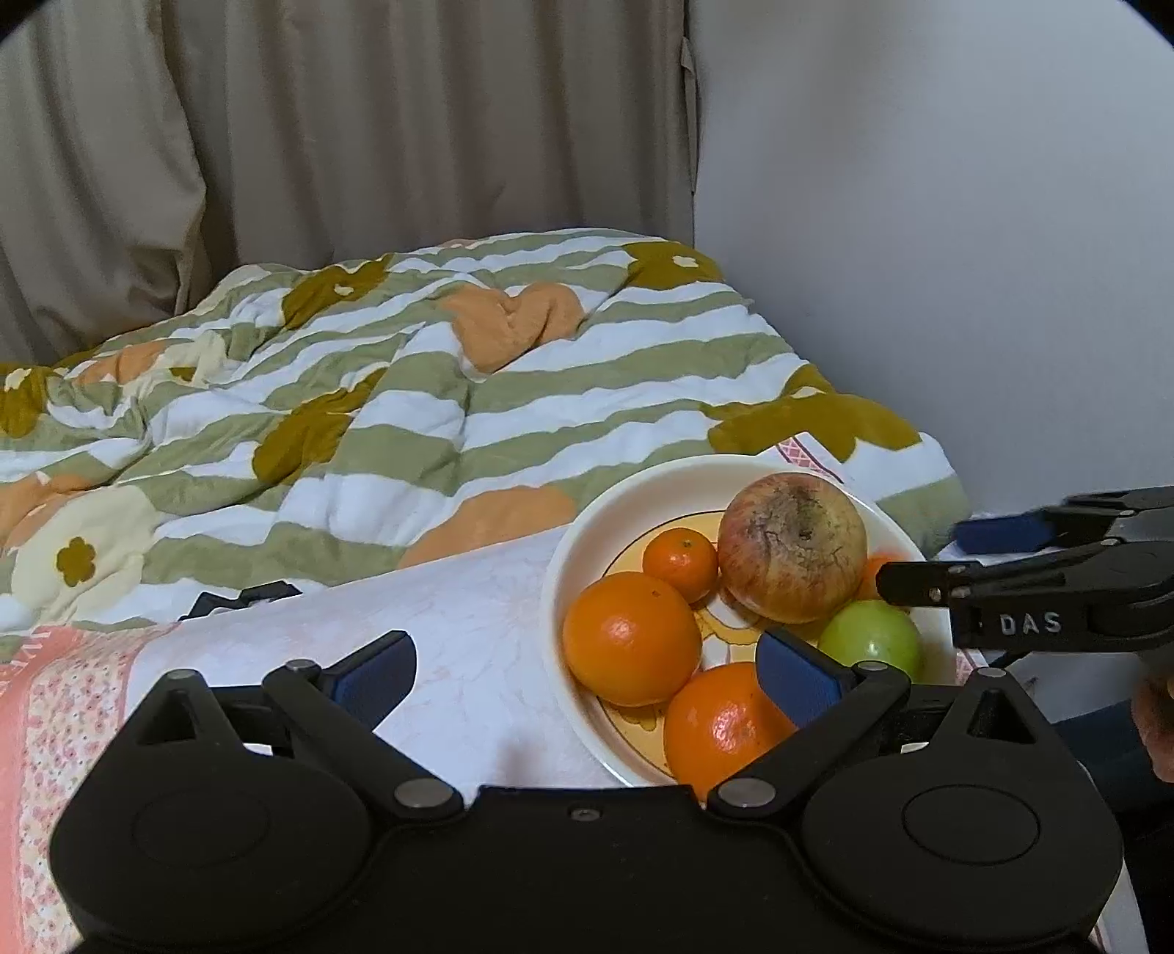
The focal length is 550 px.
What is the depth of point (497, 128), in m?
1.001
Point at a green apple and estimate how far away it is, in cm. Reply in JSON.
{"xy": [874, 639], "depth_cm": 20.1}
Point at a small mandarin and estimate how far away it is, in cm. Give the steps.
Position in the image: (681, 563)
Opposite edges: (652, 540), (715, 583)
Apparent size = sqrt((715 - 652)**2 + (583 - 540)**2) = 76 px
True size ~ 3.7 cm
Depth = focal length * true size / apparent size = 550 * 3.7 / 76 = 26.8 cm
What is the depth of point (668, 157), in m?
1.074
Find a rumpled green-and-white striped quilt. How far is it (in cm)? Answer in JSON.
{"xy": [441, 382], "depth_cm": 66.1}
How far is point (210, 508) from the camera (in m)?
0.562
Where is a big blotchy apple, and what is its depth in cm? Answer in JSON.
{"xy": [793, 547], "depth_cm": 22.3}
